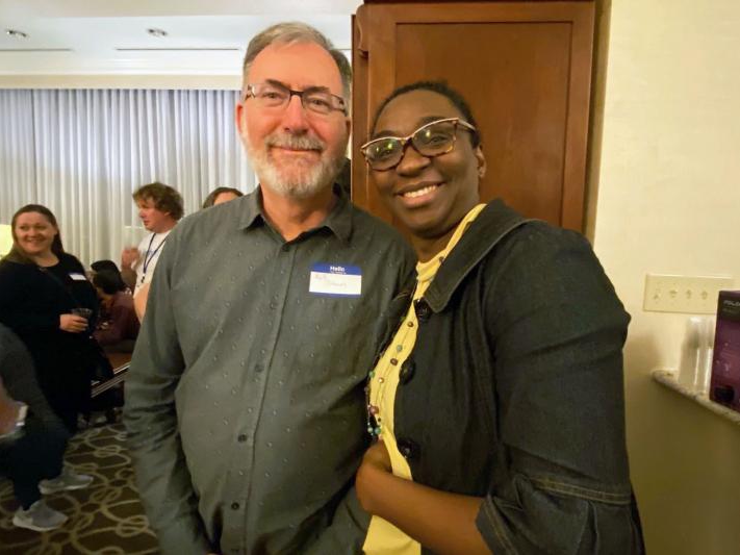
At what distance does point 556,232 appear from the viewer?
0.66m

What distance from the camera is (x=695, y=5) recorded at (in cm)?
157

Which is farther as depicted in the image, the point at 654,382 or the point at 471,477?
the point at 654,382

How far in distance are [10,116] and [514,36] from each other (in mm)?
6494

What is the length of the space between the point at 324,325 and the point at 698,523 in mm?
1396

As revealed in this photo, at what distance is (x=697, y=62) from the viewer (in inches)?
62.2

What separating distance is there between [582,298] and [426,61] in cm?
131

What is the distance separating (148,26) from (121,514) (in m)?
3.80

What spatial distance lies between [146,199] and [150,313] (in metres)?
2.49

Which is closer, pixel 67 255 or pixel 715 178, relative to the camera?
pixel 715 178

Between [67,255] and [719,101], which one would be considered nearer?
[719,101]

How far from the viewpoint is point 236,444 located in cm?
104

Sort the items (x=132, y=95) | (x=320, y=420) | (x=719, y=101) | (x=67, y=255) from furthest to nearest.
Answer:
(x=132, y=95) > (x=67, y=255) > (x=719, y=101) > (x=320, y=420)

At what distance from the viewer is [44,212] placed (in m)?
3.05

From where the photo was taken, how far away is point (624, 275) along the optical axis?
1.65 m

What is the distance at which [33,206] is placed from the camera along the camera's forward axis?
308 cm

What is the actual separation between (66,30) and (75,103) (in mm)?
1592

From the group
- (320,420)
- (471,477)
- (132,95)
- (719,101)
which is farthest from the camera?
(132,95)

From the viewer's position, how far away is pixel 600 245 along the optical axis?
166 cm

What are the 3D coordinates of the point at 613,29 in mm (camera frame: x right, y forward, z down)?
(780, 1592, -794)

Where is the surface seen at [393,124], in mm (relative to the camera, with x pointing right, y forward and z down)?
(42, 862, -267)

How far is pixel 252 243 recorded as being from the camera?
115 cm

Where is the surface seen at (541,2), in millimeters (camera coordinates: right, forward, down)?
(560, 1618, -897)
